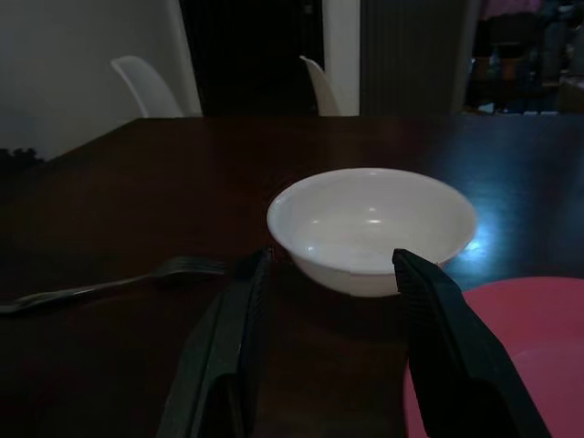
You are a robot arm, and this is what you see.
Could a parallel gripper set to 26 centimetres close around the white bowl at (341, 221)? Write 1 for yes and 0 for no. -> 1
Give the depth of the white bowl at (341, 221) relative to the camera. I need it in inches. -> 12.7 inches.
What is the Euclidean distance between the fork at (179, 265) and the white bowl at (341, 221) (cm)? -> 13.8 centimetres.
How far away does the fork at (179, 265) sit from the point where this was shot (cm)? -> 29.4 centimetres.
